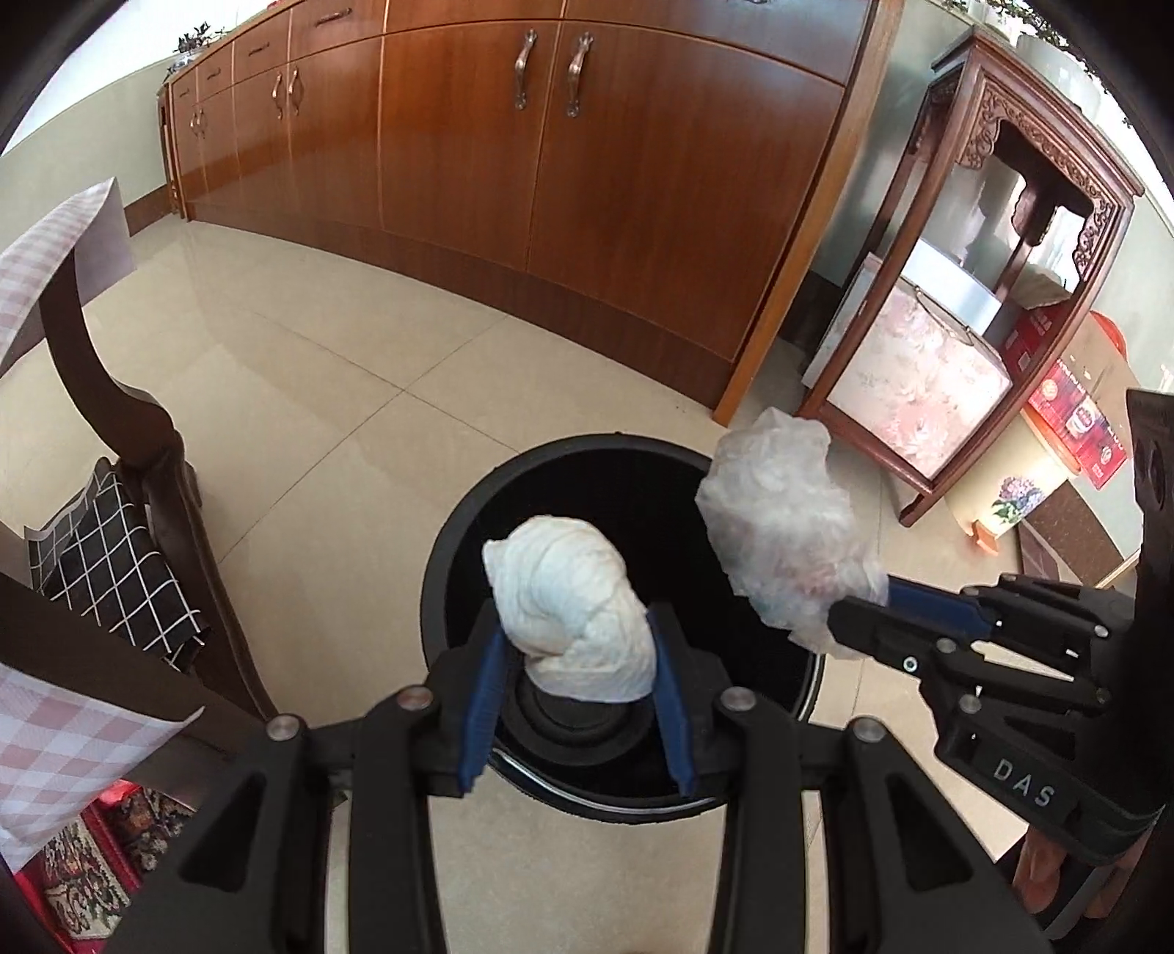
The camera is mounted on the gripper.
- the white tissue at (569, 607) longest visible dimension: 4.8 cm.
